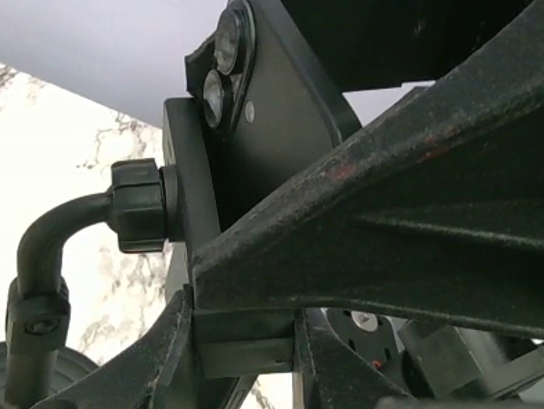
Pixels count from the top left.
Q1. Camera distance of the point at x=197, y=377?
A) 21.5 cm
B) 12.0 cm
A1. B) 12.0 cm

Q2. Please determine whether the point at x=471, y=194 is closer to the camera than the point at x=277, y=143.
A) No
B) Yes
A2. B) Yes

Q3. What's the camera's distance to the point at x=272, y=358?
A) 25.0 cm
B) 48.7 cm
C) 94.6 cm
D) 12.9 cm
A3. D) 12.9 cm

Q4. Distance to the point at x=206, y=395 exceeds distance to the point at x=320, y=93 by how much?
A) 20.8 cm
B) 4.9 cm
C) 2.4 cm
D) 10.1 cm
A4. B) 4.9 cm

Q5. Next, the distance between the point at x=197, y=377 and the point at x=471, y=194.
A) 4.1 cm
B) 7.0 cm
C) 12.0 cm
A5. B) 7.0 cm

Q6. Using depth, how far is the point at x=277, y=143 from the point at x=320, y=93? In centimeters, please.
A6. 1.8 cm

